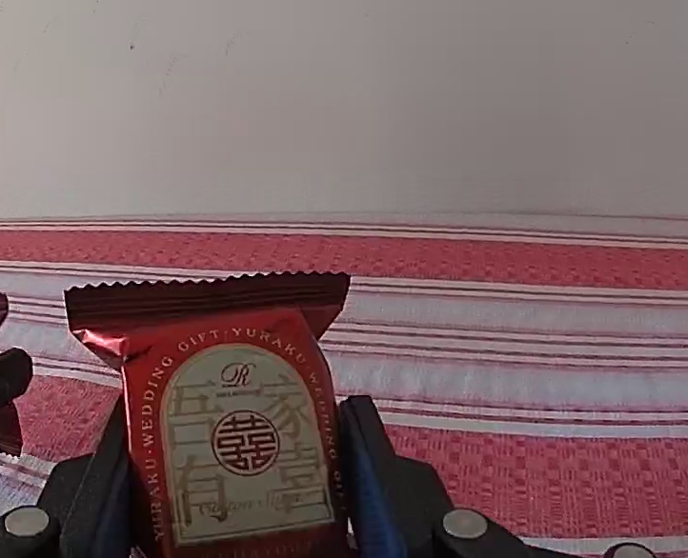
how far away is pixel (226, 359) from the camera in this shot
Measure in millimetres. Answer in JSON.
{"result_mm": 102}
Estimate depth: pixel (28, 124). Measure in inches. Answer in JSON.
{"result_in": 16.4}
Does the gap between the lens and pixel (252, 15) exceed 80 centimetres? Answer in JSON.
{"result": false}
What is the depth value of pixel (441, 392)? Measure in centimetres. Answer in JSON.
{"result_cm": 24.7}
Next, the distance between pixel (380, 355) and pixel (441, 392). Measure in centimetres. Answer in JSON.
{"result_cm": 3.7}
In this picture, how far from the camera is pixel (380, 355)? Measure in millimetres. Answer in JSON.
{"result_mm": 271}
